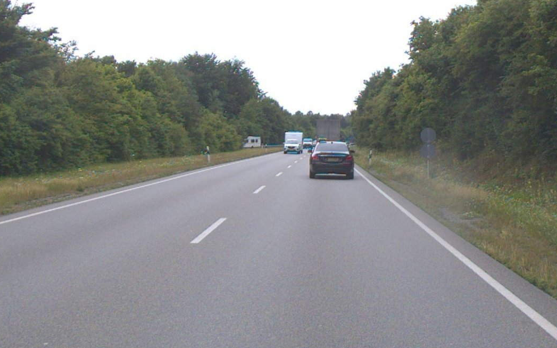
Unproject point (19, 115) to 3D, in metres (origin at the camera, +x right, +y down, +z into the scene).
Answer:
(-13.38, -2.92, 45.40)

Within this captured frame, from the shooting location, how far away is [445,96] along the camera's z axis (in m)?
47.4

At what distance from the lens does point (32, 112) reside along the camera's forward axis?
46.8m

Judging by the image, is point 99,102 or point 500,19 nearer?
point 500,19

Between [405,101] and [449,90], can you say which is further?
[405,101]

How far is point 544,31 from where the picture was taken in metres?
22.2

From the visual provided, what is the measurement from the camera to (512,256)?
452 inches

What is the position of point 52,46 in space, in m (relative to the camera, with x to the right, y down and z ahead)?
(-14.62, -7.95, 56.63)

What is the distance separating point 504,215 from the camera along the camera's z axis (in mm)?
17618

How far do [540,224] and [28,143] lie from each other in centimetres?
3371

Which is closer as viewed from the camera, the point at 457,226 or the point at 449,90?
the point at 457,226

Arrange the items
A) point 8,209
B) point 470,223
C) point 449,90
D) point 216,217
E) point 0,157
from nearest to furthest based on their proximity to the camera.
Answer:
point 470,223, point 216,217, point 8,209, point 0,157, point 449,90

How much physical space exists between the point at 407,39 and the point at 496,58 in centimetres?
4583

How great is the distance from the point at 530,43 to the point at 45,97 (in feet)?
108

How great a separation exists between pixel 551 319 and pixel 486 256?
13.9 ft

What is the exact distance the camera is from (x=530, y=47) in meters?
27.0

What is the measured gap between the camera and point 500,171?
33.6m

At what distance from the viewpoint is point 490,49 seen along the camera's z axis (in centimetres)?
3214

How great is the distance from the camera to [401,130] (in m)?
74.3

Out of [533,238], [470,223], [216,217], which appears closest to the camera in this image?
[533,238]

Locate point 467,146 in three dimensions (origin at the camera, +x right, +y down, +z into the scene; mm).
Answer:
(9360, -1313, 41974)

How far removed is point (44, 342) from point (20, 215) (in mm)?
11184

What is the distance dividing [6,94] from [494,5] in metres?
27.3
